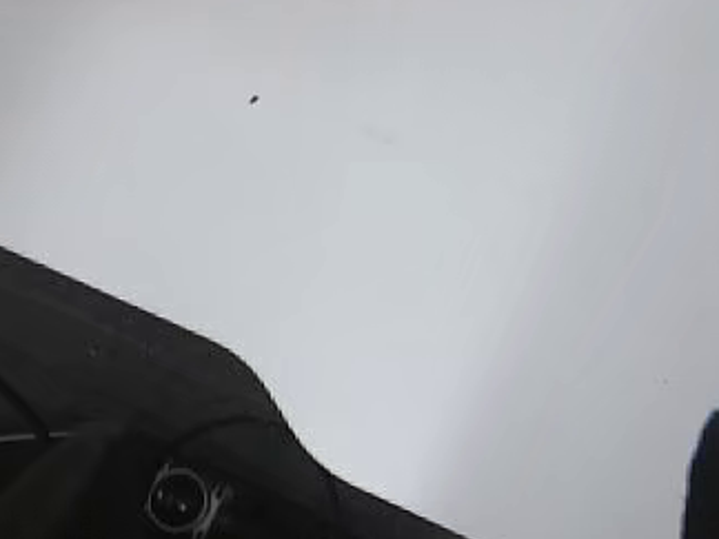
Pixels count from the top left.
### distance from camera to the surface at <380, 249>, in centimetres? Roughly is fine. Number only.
38

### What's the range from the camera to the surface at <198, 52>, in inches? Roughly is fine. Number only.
16

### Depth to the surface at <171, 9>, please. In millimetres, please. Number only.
404

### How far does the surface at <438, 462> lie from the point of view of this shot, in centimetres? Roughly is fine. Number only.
36

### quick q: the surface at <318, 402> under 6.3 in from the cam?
no

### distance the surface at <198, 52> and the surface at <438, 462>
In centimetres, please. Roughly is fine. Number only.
17

